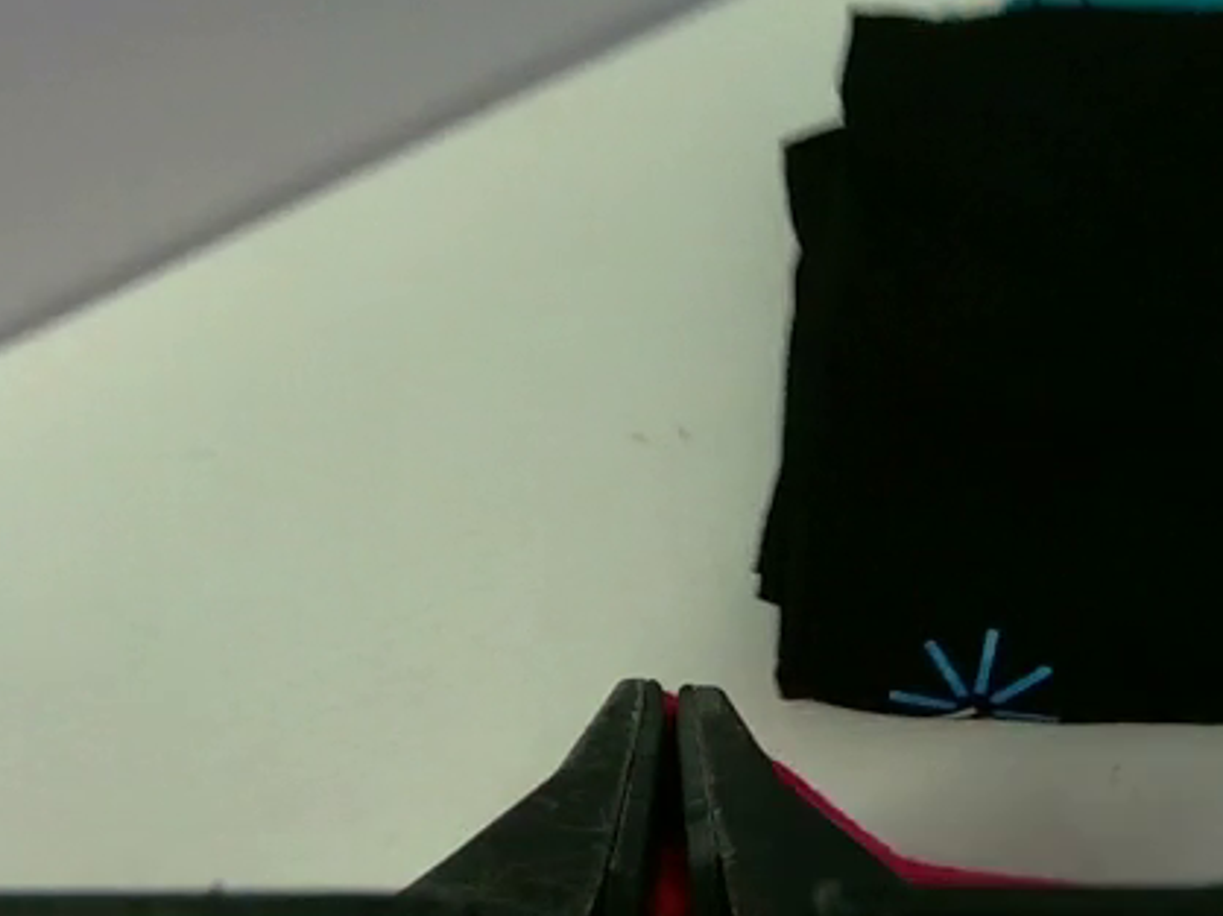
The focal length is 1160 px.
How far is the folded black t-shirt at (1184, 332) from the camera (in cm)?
35.7
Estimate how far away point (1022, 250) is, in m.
0.361
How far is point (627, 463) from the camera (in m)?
0.430
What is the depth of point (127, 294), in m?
0.491
